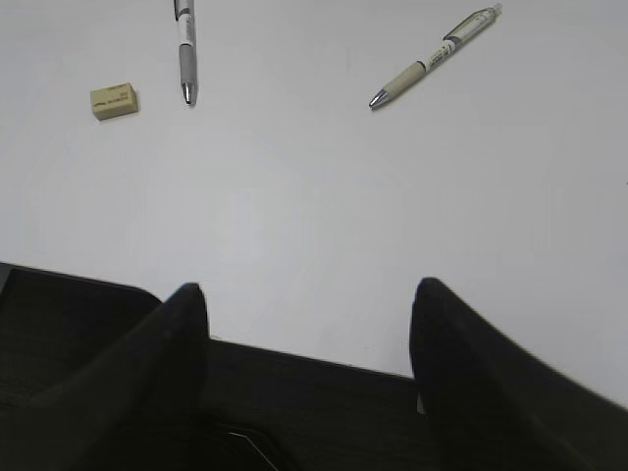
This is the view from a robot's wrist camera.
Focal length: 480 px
Sweeping sideways from the photo's centre, which direction gets you to the edge without ever passing the eraser, left or right?
right
To centre the eraser in view, should the wrist camera pan left or right?
left
